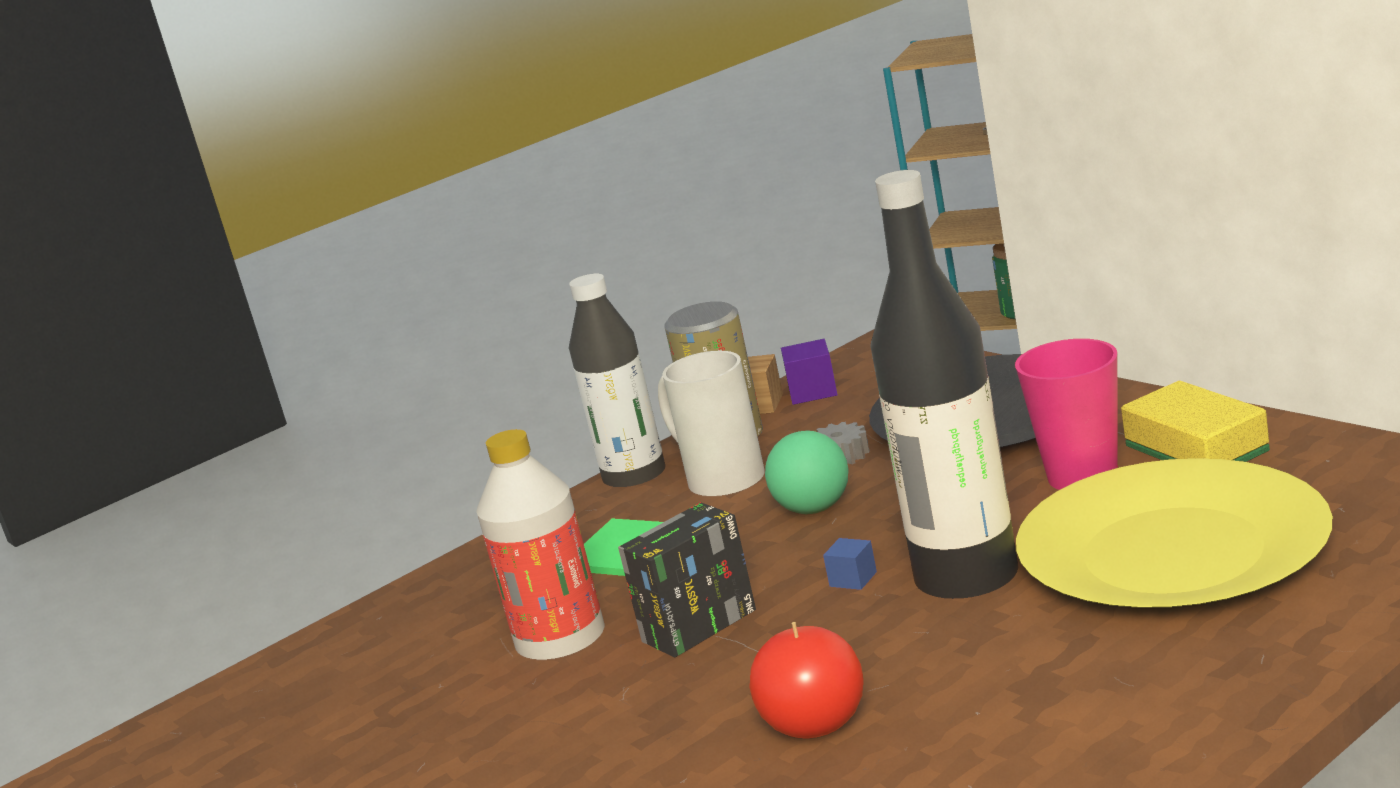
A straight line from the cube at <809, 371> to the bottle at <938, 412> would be 0.4 metres long.
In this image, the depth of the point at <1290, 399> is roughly 1.7 metres.
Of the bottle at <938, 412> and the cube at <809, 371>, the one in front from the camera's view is the bottle.
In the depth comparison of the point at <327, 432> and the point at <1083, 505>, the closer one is the point at <1083, 505>.
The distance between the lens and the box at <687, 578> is 1.3 metres.
